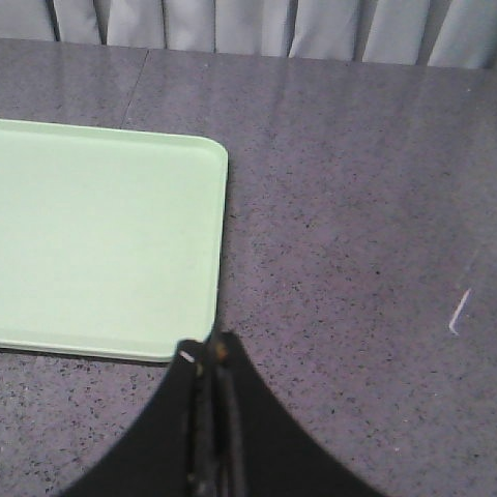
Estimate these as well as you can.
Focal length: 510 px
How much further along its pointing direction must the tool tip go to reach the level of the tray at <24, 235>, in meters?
around 0.279 meters
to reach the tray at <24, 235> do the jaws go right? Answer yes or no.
no
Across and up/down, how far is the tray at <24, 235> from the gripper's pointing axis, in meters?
left by 0.143 meters, down by 0.070 meters
